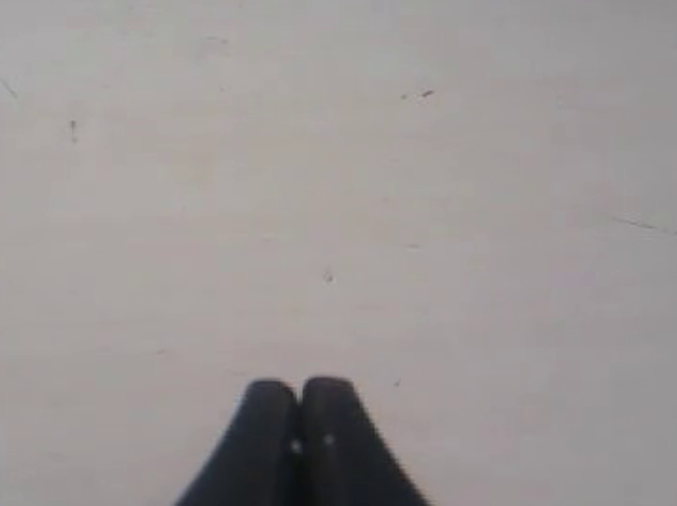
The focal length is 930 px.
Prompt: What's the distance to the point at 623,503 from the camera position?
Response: 311 millimetres.

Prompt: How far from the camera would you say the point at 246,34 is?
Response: 558 millimetres.

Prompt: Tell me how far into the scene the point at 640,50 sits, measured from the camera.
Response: 540 millimetres.

